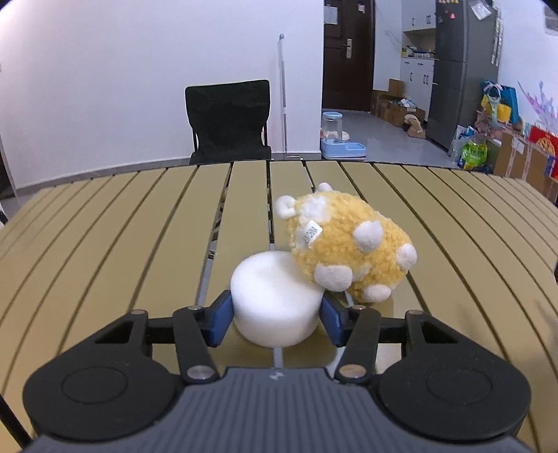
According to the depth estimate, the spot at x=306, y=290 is 13.4 cm from the camera.
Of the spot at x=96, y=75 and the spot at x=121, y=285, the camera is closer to the spot at x=121, y=285.
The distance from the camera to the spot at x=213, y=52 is 120.0 cm.
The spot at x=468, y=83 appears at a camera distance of 163.3 cm.
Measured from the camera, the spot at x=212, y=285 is 20.7 cm away.
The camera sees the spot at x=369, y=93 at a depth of 335.6 cm.
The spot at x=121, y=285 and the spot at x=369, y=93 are 411.2 cm apart.
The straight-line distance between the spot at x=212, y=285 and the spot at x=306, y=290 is 10.1 cm.
